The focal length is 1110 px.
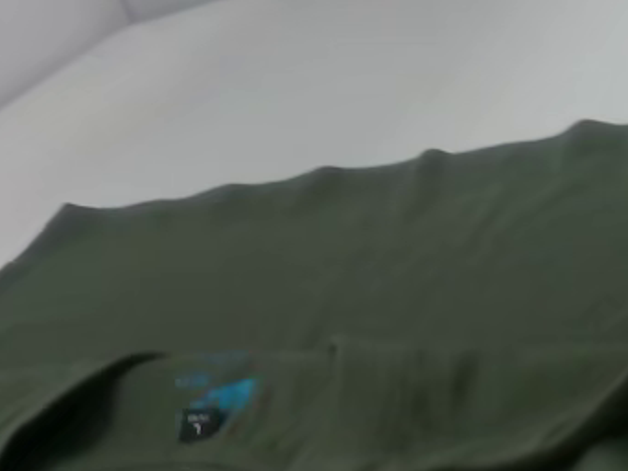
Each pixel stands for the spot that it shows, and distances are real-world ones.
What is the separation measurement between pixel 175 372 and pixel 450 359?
130 mm

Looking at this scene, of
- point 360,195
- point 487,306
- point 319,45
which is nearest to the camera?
point 487,306

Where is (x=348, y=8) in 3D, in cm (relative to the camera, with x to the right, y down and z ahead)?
(3.1, -19.8, 97.6)

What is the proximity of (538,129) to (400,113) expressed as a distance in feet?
0.422

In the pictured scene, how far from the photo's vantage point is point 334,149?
2.164 feet

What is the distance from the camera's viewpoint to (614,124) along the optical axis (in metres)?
0.529

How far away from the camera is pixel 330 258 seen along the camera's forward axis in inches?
20.50

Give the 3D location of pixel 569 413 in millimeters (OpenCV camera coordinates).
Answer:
(79, 55, 342)

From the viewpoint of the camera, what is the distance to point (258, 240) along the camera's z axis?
577 mm

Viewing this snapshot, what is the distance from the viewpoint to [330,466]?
1.194 feet

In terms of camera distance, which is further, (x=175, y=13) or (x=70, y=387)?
(x=175, y=13)

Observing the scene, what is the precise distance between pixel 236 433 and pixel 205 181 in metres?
0.317

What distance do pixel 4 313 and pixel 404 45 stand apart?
13.79 inches

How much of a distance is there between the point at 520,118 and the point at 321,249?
13.5 centimetres

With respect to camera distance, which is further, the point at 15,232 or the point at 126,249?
the point at 15,232

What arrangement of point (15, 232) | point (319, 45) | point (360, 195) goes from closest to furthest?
point (360, 195), point (15, 232), point (319, 45)

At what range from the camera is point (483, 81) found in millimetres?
665

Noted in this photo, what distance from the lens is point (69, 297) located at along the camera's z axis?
60.8 cm

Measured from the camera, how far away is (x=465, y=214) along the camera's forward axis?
506 mm

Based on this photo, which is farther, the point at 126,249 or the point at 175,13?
the point at 175,13

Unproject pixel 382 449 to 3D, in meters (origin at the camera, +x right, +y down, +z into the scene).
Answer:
(0.022, 0.070, 0.363)

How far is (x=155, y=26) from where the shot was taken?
4.151 feet

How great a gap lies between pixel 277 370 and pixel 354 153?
0.764 ft
